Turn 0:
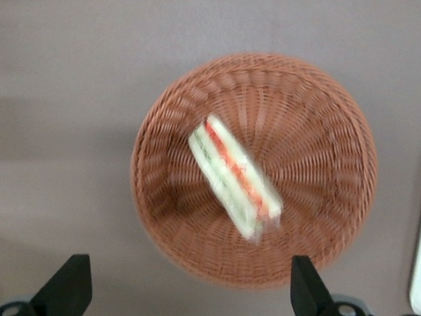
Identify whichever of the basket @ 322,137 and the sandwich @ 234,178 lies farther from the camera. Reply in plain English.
For the basket @ 322,137 versus the sandwich @ 234,178, the deeper object is the basket.

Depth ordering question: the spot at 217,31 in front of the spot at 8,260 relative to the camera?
Yes

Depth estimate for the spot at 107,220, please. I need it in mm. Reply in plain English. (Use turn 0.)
The spot at 107,220 appears at a camera distance of 487 millimeters.

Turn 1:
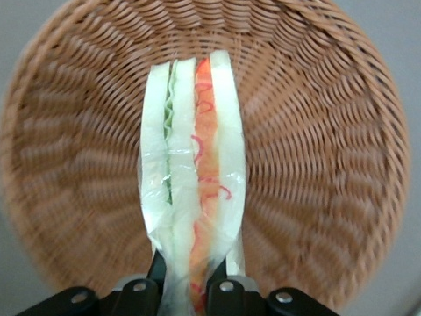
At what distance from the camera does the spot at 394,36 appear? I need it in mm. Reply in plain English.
The camera sees the spot at 394,36 at a depth of 265 millimeters.

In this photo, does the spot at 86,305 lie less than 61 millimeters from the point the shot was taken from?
No

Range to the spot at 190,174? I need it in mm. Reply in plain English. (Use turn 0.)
From where the picture was taken, the spot at 190,174 is about 453 millimeters away.

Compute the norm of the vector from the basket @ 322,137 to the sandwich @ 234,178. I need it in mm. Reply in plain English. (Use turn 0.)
The direct distance between the basket @ 322,137 and the sandwich @ 234,178 works out to 142 millimeters.

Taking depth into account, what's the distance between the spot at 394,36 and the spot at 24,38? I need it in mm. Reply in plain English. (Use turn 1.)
The spot at 394,36 and the spot at 24,38 sit about 302 millimeters from each other.

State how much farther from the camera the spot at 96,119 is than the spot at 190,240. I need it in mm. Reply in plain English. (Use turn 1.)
Along the optical axis, the spot at 96,119 is offset behind the spot at 190,240 by 153 millimeters.

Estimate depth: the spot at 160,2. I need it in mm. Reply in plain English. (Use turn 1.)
The depth of the spot at 160,2 is 231 millimeters.

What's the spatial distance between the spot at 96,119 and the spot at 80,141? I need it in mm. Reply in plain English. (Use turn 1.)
Between the spot at 96,119 and the spot at 80,141, the distance is 22 millimeters.

